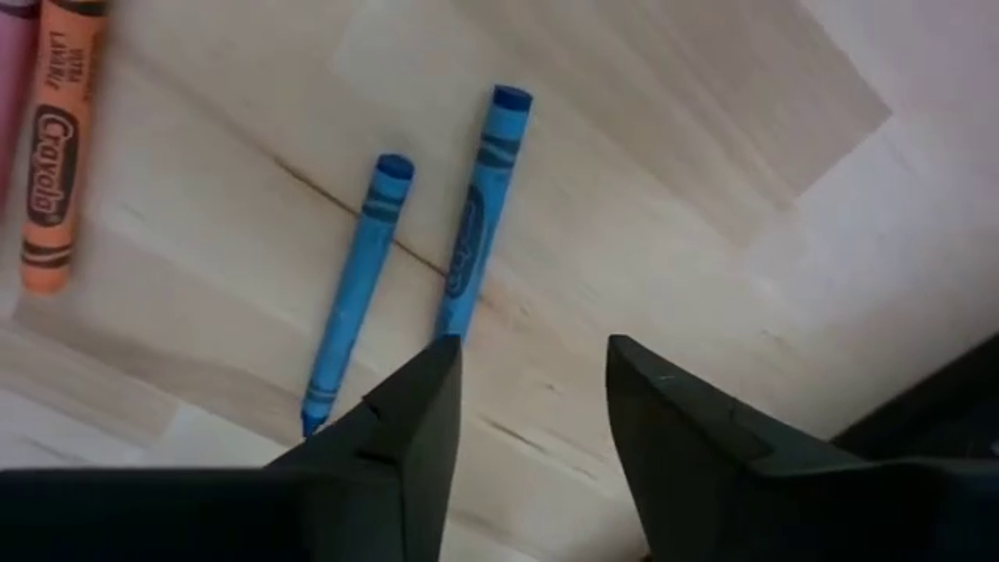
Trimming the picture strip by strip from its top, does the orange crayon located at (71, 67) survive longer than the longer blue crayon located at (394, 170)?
no
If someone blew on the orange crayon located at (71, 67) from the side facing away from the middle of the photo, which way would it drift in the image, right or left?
right
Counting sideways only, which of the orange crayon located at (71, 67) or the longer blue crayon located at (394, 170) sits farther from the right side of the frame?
the orange crayon
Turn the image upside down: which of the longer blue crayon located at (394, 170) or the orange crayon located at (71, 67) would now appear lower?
the orange crayon
